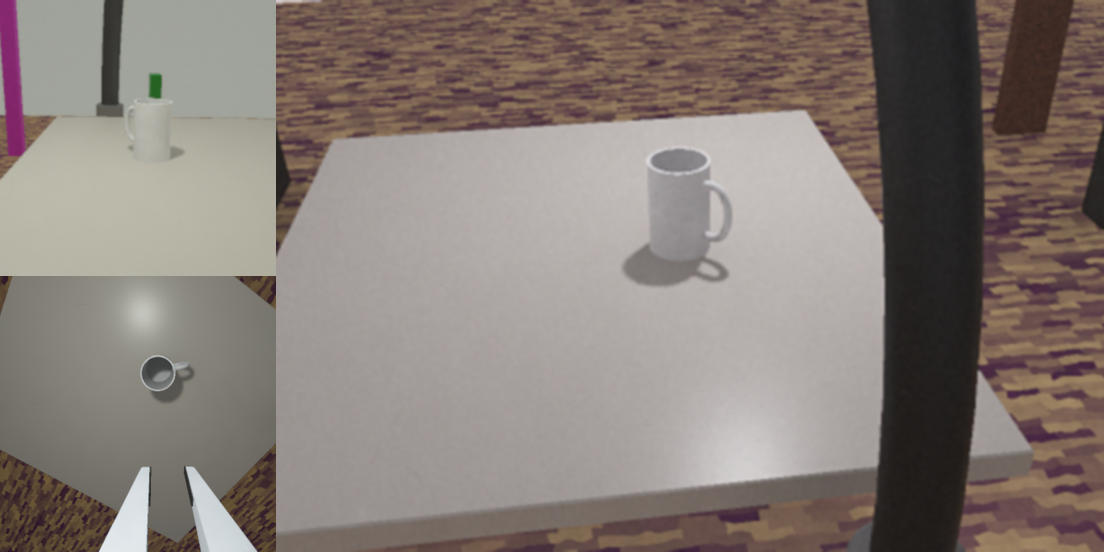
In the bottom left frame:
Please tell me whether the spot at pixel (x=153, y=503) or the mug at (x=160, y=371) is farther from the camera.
The spot at pixel (x=153, y=503) is deeper.
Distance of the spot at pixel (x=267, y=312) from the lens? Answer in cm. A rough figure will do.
44 centimeters from the camera.
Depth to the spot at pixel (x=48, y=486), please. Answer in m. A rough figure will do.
Maybe 1.73 meters.
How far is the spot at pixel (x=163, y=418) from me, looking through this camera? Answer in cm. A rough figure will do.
Depth: 55 centimeters.
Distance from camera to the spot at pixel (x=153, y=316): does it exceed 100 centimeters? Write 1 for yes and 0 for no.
0
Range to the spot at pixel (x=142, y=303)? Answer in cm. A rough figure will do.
Looks like 47 centimeters.
